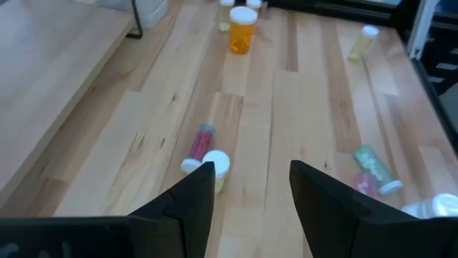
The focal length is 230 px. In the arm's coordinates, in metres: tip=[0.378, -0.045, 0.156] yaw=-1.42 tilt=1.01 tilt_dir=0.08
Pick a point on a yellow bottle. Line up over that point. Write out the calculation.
Yellow bottle: at (244, 16)
Where the gripper would land: (223, 246)
Offset right in the picture ≈ 0.021 m
Offset up in the picture ≈ 0.322 m
Picture right, in the arm's axes = (cos(yaw), sin(yaw)) = (cos(-1.42), sin(-1.42)) = (0.150, -0.989)
Picture up, in the arm's axes = (-sin(yaw), cos(yaw)) = (0.989, 0.150)
Move = offset right × picture right + offset up × picture up = 0.021 × (0.150, -0.989) + 0.322 × (0.989, 0.150) = (0.322, 0.028) m
Target = tip + move = (0.378, -0.045) + (0.322, 0.028) = (0.700, -0.017) m
Length of the move = √(0.322² + 0.028²) = 0.323 m
Lined up before moving (within 0.02 m)? 0.323 ≥ 0.02, so no
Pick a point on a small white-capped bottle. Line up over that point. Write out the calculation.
Small white-capped bottle: at (369, 31)
Where the gripper would land: (223, 246)
Offset right in the picture ≈ 0.237 m
Offset up in the picture ≈ 0.324 m
Picture right, in the arm's axes = (cos(yaw), sin(yaw)) = (cos(-1.42), sin(-1.42)) = (0.150, -0.989)
Picture up, in the arm's axes = (-sin(yaw), cos(yaw)) = (0.989, 0.150)
Move = offset right × picture right + offset up × picture up = 0.237 × (0.150, -0.989) + 0.324 × (0.989, 0.150) = (0.356, -0.186) m
Target = tip + move = (0.378, -0.045) + (0.356, -0.186) = (0.734, -0.231) m
Length of the move = √(0.356² + (-0.186)²) = 0.402 m
Lined up before moving (within 0.02 m)? 0.402 ≥ 0.02, so no
